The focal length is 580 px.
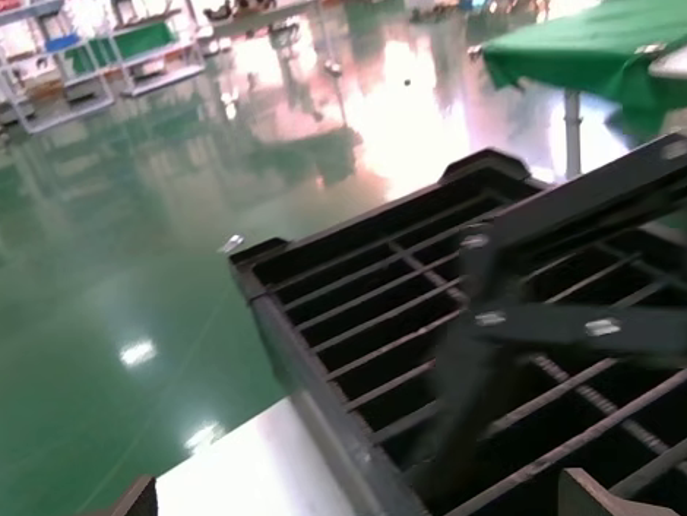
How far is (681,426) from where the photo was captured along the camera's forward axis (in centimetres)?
35.1

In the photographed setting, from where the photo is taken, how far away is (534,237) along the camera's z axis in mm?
201

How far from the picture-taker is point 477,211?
588 mm

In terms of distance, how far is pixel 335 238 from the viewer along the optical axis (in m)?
0.571

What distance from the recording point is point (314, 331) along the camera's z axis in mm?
483

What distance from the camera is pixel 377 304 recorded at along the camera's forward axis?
504 mm

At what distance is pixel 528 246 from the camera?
20.3cm

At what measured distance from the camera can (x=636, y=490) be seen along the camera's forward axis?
304mm
